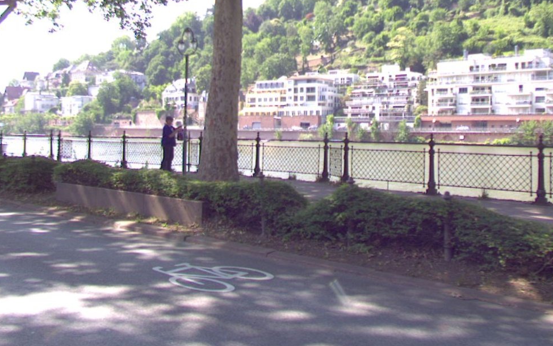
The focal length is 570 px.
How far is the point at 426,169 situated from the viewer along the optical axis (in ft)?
40.6

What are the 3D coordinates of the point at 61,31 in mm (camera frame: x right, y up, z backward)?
(-10764, 6870, -27988)

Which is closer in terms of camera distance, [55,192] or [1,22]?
[55,192]

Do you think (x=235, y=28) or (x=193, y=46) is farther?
(x=193, y=46)

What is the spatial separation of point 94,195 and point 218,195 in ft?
11.0

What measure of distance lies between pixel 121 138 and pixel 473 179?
42.3 ft

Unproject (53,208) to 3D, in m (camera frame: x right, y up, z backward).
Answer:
(-4.22, -0.63, -10.92)

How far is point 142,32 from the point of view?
26.9m

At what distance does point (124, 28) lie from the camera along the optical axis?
26625mm

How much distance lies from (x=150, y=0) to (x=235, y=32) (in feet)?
49.4

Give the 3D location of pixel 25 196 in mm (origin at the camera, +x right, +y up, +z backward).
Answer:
(-5307, -476, -12198)

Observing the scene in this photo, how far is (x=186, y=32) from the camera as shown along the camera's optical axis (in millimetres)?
14221

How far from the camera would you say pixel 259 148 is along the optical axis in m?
16.6

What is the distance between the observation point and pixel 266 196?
7512 millimetres

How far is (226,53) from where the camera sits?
11.2 meters

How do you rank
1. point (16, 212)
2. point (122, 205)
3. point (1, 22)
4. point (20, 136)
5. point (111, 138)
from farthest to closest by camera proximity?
1. point (20, 136)
2. point (1, 22)
3. point (111, 138)
4. point (16, 212)
5. point (122, 205)

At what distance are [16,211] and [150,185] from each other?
10.8ft

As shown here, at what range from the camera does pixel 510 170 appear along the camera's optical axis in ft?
36.7

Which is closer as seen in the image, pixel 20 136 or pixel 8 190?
pixel 8 190

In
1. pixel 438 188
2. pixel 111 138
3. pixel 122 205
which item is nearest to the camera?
pixel 122 205

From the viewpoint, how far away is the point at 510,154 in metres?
11.1

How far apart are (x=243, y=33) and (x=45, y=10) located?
2083 centimetres

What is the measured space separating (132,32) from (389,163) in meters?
18.2
